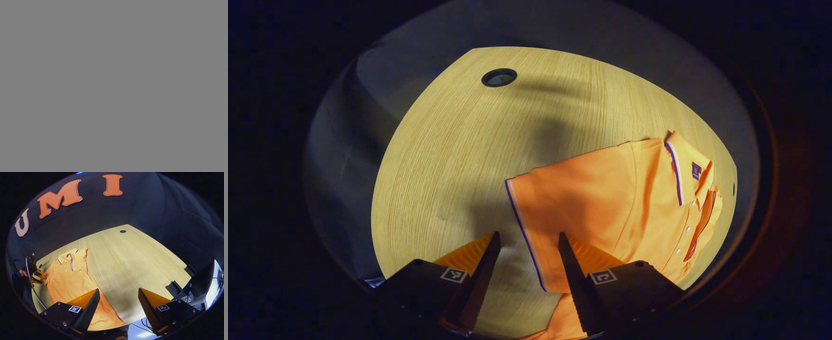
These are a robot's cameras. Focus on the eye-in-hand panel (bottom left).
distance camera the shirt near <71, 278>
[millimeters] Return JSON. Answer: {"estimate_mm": 342}
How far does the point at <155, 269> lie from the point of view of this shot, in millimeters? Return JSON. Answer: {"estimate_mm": 308}
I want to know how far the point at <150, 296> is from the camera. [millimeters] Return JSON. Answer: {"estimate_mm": 94}
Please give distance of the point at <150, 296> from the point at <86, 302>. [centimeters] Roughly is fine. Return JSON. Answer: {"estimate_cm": 10}
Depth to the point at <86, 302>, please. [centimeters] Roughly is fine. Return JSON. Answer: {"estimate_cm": 9}
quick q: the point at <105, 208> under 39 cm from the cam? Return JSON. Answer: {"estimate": false}
